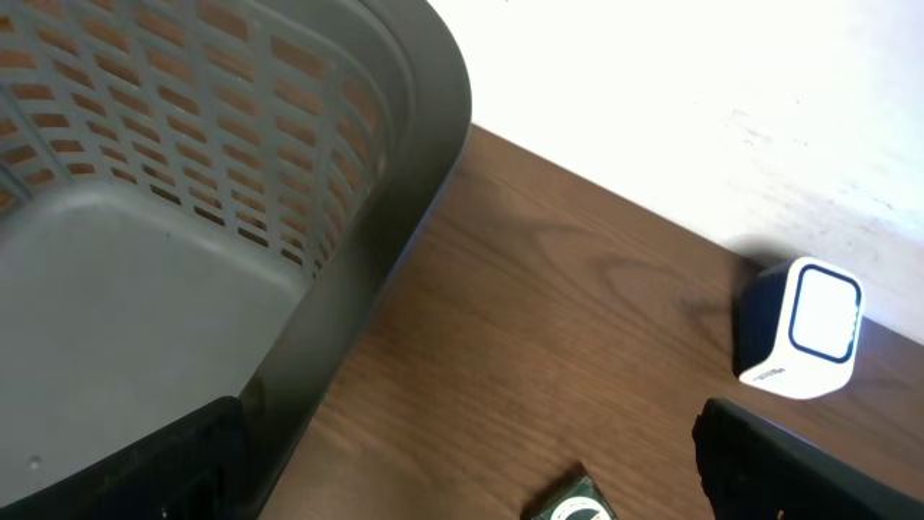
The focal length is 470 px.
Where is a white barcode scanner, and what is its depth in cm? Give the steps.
Location: (800, 304)
Edges: (786, 395), (808, 257)
Apparent size = sqrt((808 - 786)**2 + (395 - 257)**2) = 140 px
True size ~ 14.1 cm
Distance from the camera = focal length * true size / apparent size = 470 * 14.1 / 140 = 47.3 cm
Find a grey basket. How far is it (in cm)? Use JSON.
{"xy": [233, 132], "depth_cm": 25.6}
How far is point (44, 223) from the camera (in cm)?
35.1
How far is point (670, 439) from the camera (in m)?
0.431
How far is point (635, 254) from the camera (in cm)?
50.9
